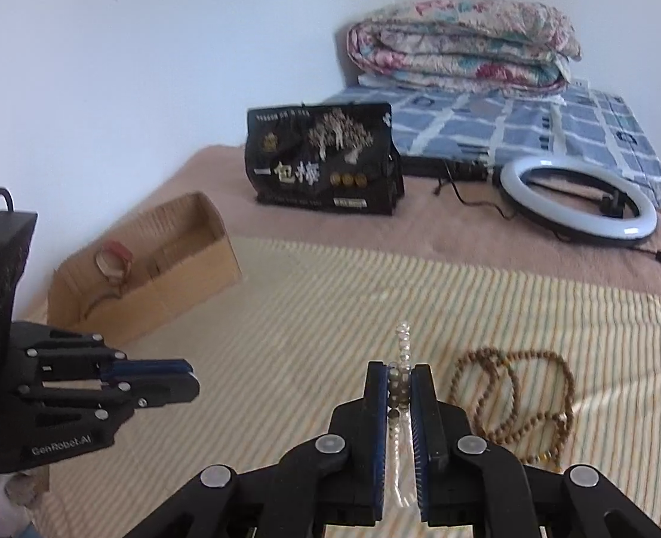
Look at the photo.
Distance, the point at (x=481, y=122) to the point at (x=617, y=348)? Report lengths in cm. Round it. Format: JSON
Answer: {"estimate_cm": 69}
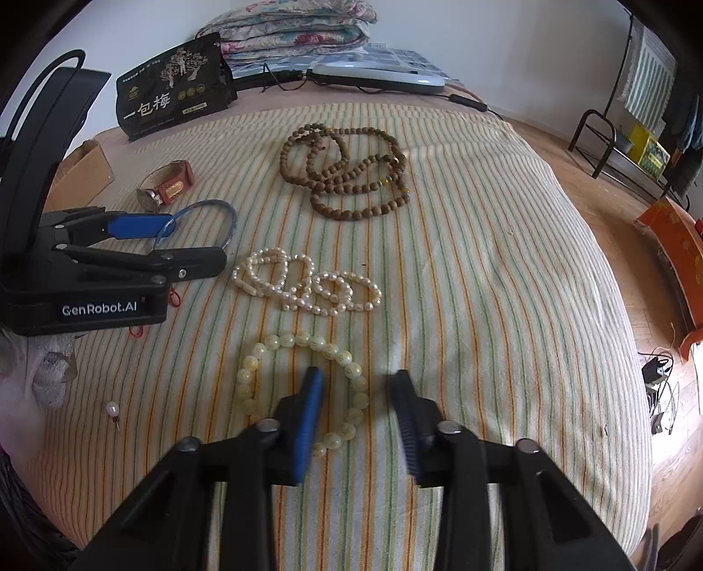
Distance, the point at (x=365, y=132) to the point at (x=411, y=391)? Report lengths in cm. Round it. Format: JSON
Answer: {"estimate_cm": 24}
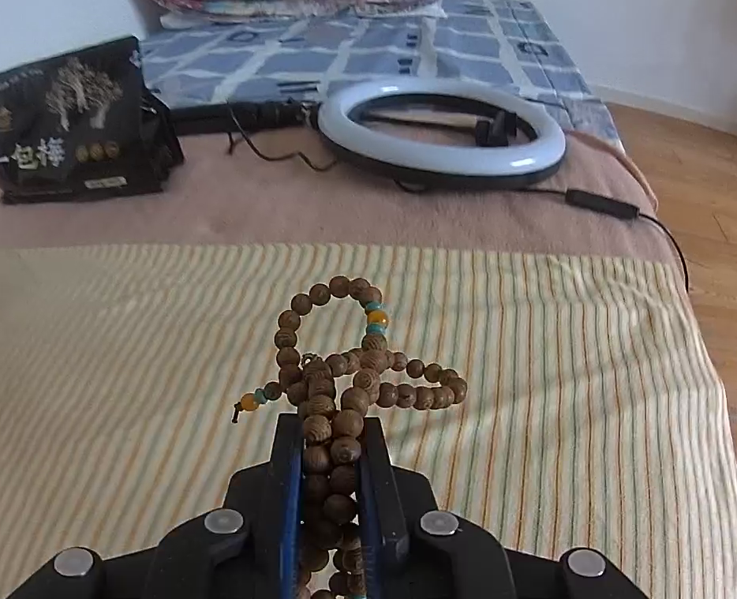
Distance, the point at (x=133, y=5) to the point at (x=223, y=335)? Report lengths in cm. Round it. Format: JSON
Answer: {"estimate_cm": 113}
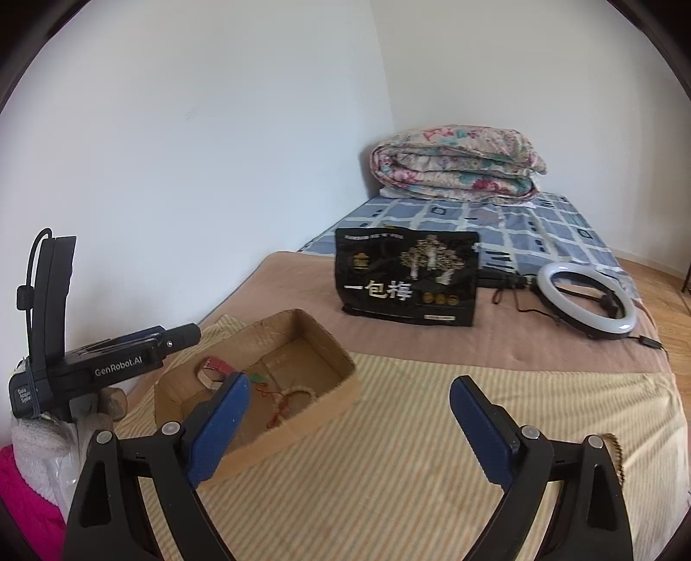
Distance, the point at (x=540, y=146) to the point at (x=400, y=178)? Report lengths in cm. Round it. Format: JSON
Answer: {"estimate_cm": 89}
